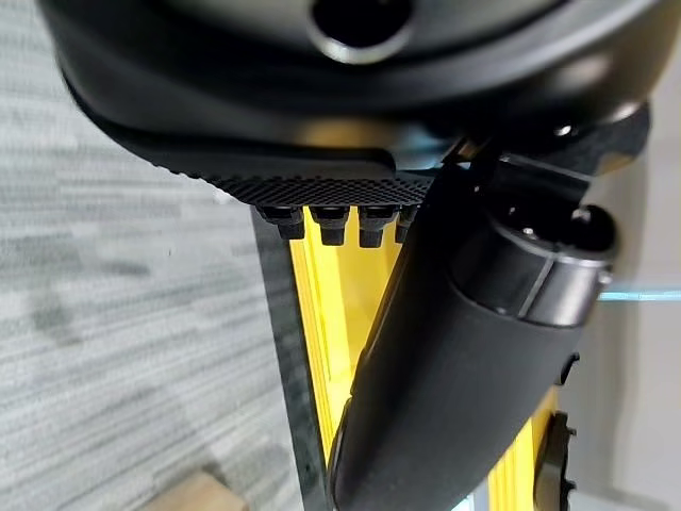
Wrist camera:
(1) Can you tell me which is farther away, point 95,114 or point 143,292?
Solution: point 143,292
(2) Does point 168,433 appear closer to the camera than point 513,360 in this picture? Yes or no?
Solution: no
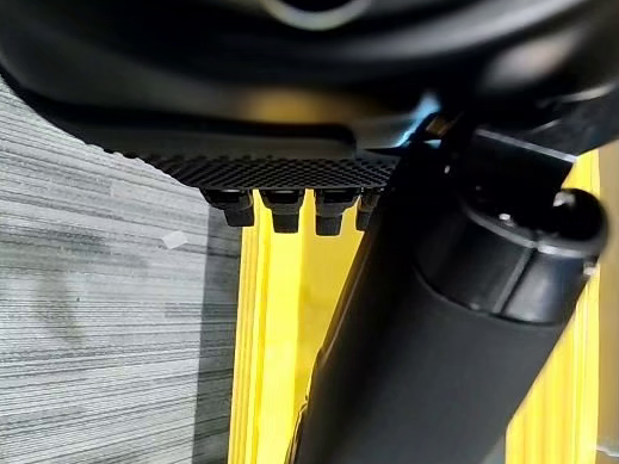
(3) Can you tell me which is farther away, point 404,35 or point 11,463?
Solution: point 11,463
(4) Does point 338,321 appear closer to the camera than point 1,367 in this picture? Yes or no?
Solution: yes
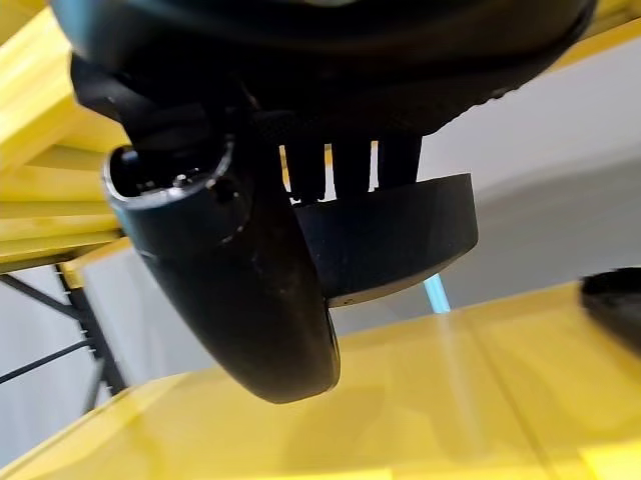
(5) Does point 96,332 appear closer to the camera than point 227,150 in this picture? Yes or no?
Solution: no
